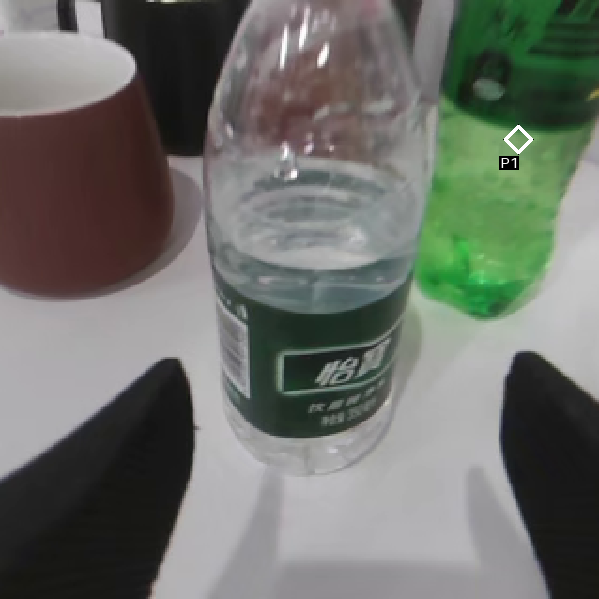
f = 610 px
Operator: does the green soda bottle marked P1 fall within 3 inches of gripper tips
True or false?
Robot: False
